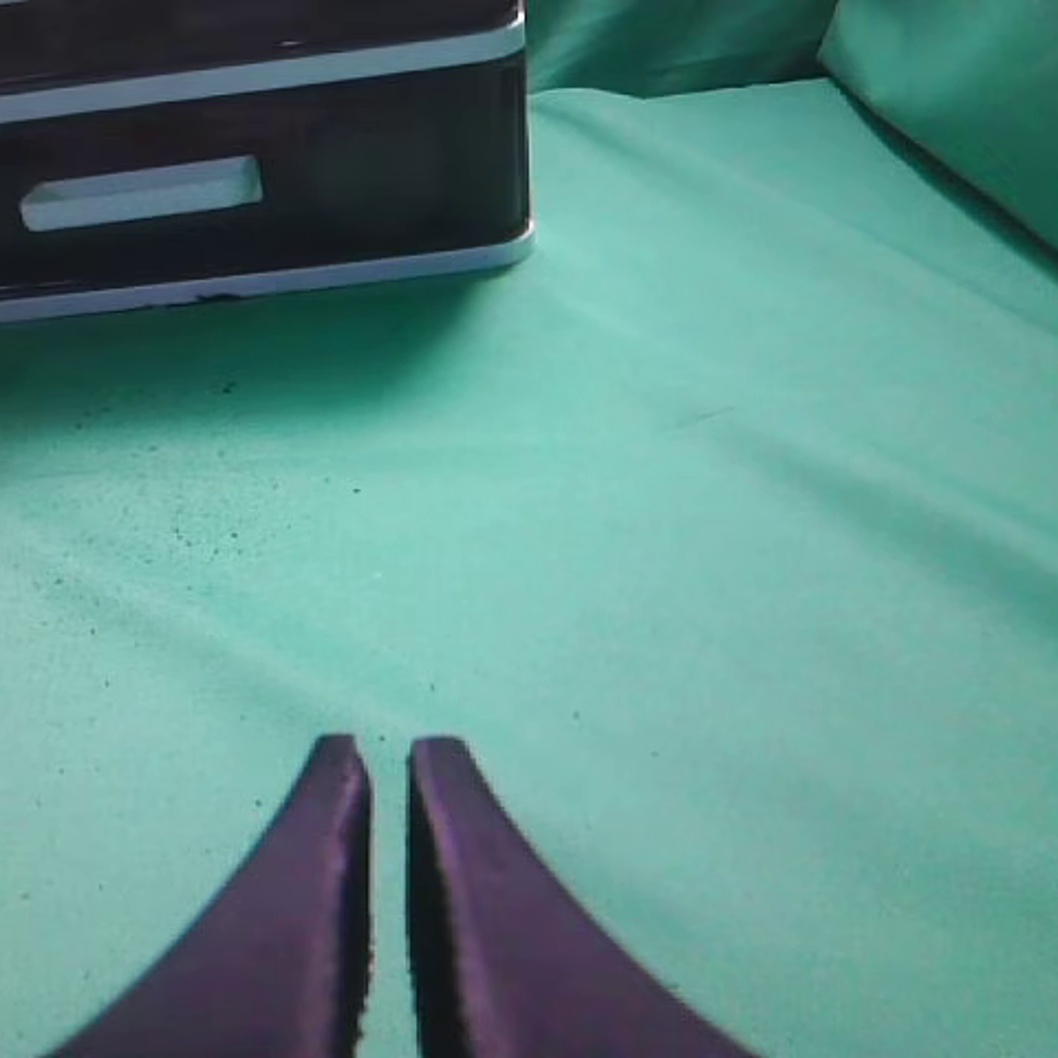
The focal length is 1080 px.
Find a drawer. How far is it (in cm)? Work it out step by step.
Position in the image: (389, 166)
Edge pixels: (160, 105), (183, 280)
Size in the image = √((183 - 160)² + (280 - 105)²) = 177 px
Physical size ≈ 7.8 cm
Depth = focal length × physical size / size in the image = 1080 × 7.8 / 177 = 47.6 cm
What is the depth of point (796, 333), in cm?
41.0
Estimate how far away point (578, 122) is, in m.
0.608
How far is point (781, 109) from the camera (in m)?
0.585
